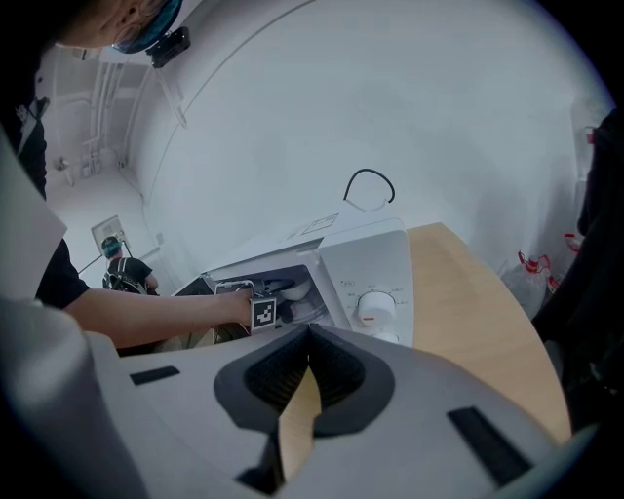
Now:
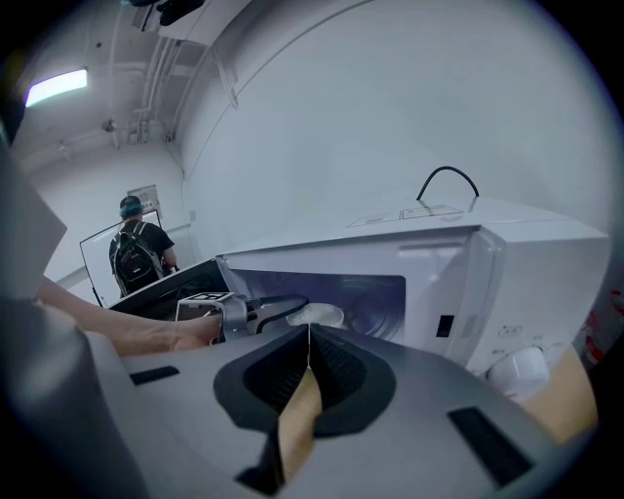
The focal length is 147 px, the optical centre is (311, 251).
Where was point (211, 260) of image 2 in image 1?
[199, 278]
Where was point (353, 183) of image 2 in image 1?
[302, 186]
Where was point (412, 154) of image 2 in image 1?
[348, 153]
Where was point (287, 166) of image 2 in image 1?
[242, 178]
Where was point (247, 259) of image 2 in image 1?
[222, 272]
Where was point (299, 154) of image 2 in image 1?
[251, 166]
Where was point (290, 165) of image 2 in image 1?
[244, 177]
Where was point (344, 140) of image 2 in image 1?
[289, 149]
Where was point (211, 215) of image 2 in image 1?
[178, 235]
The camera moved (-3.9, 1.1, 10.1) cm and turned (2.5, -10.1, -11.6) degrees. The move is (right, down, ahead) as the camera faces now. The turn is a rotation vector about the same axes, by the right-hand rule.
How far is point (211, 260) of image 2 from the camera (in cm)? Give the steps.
Same point in image 1: (199, 278)
Lens distortion: too large to triangulate
Depth by eye: about 23.5 cm
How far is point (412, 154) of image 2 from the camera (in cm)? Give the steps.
Same point in image 1: (348, 153)
Lens distortion: too large to triangulate
Depth by eye: about 40.4 cm
